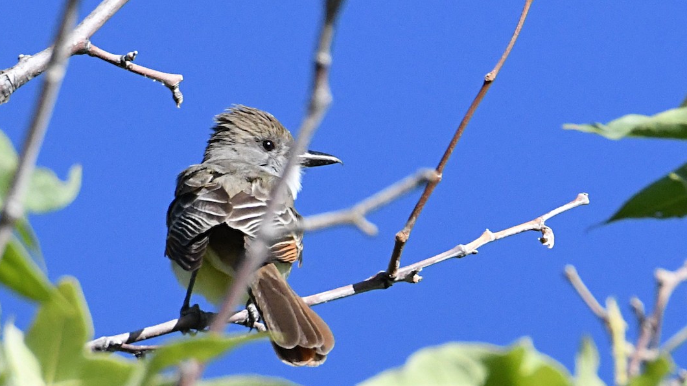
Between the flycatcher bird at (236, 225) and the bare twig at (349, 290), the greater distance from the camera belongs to the flycatcher bird.
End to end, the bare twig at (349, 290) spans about 25.5 cm.
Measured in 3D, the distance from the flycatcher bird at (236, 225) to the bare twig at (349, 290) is 20.1 cm.
